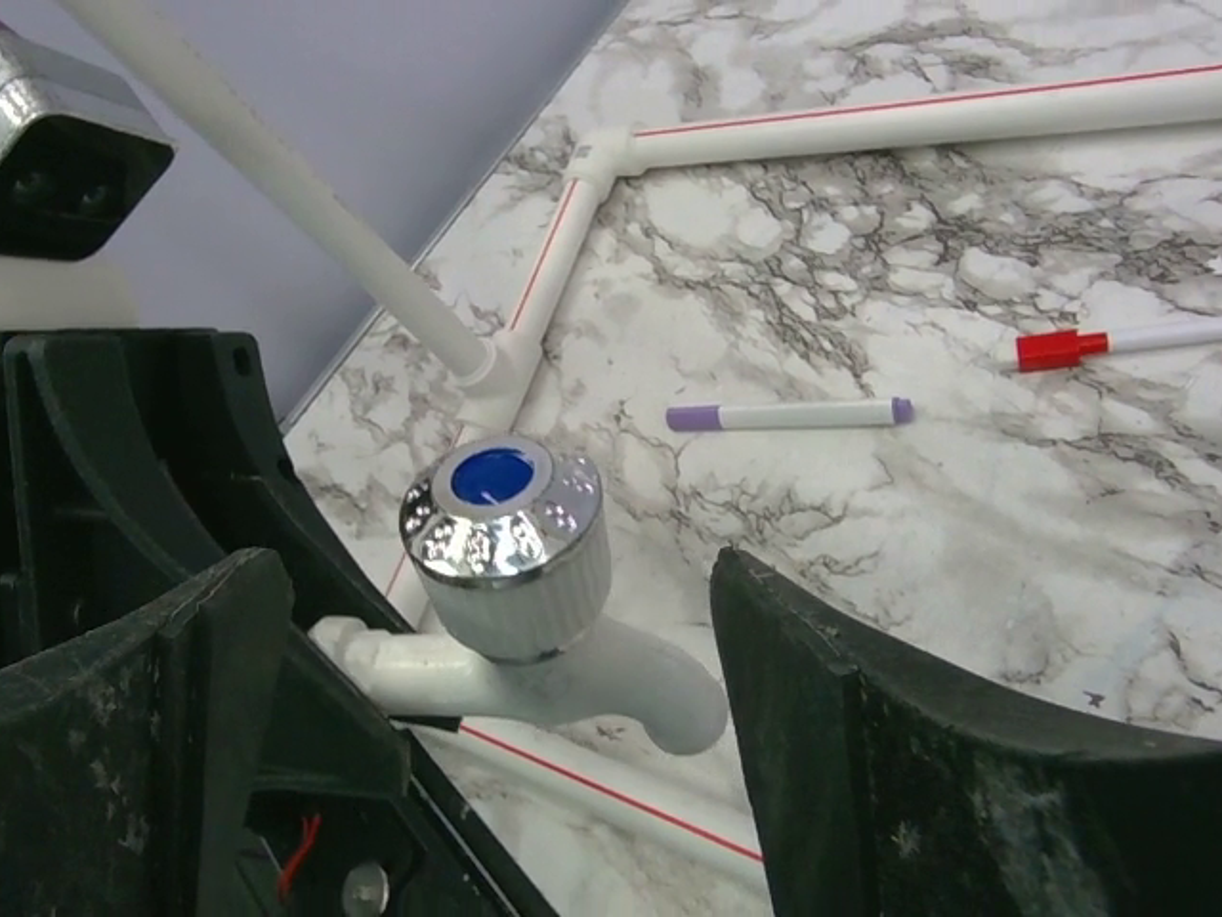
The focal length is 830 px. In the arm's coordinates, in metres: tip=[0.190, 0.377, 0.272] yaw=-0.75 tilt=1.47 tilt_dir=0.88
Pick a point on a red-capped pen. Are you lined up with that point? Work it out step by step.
Red-capped pen: at (1163, 341)
Where the gripper would land if lowered straight down: (497, 568)
Offset right in the picture ≈ 0.170 m
Offset up in the picture ≈ 0.164 m
Picture right, in the arm's axes = (cos(yaw), sin(yaw)) = (cos(-0.75), sin(-0.75)) = (0.732, -0.682)
Picture up, in the arm's axes = (-sin(yaw), cos(yaw)) = (0.682, 0.732)
Move = offset right × picture right + offset up × picture up = 0.170 × (0.732, -0.682) + 0.164 × (0.682, 0.732) = (0.236, 0.004) m
New position = tip + move = (0.190, 0.377) + (0.236, 0.004) = (0.426, 0.381) m
Distance to move = √(0.236² + 0.004²) = 0.236 m
Lined up (within 0.02 m)? 0.236 ≥ 0.02, so no
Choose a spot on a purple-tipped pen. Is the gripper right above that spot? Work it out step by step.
Purple-tipped pen: at (793, 413)
Where the gripper would land if lowered straight down: (497, 568)
Offset right in the picture ≈ 0.018 m
Offset up in the picture ≈ 0.180 m
Picture right, in the arm's axes = (cos(yaw), sin(yaw)) = (cos(-0.75), sin(-0.75)) = (0.732, -0.682)
Picture up, in the arm's axes = (-sin(yaw), cos(yaw)) = (0.682, 0.732)
Move = offset right × picture right + offset up × picture up = 0.018 × (0.732, -0.682) + 0.180 × (0.682, 0.732) = (0.136, 0.119) m
New position = tip + move = (0.190, 0.377) + (0.136, 0.119) = (0.326, 0.496) m
Distance to move = √(0.136² + 0.119²) = 0.181 m
Lined up (within 0.02 m)? 0.181 ≥ 0.02, so no
